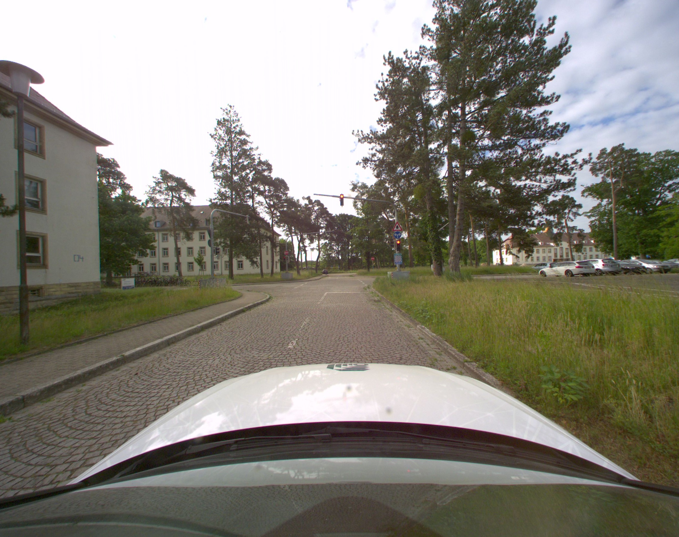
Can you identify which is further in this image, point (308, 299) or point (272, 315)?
point (308, 299)

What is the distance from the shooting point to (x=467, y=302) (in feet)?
17.2

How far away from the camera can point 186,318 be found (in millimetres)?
8286

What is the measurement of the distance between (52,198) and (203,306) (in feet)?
53.2

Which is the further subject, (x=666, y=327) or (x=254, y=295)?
(x=254, y=295)

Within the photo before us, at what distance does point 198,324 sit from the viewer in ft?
24.3

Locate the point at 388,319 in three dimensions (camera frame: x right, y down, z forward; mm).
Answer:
(1377, 1589, 7845)

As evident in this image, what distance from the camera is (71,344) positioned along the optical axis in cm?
528

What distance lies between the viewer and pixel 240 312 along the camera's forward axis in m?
10.0

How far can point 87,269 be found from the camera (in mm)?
18922

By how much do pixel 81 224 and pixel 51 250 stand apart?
2768mm

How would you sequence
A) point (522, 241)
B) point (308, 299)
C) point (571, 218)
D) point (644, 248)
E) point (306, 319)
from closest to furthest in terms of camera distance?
point (306, 319) < point (308, 299) < point (522, 241) < point (644, 248) < point (571, 218)

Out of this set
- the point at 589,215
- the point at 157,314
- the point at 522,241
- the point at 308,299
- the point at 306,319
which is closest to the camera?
the point at 306,319

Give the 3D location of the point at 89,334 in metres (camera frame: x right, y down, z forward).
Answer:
(-5.94, 1.55, 5.92)

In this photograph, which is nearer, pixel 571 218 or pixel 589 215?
pixel 589 215

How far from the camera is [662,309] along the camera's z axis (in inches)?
174

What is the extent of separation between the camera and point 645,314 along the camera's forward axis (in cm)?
422

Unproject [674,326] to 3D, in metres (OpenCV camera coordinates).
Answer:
(5.18, 0.93, 3.98)

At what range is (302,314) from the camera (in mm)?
8499

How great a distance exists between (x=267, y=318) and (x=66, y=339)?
4.37 m

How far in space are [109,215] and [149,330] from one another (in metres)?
36.5

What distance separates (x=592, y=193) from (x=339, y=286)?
8192 cm

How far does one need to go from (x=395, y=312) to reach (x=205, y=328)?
243 inches
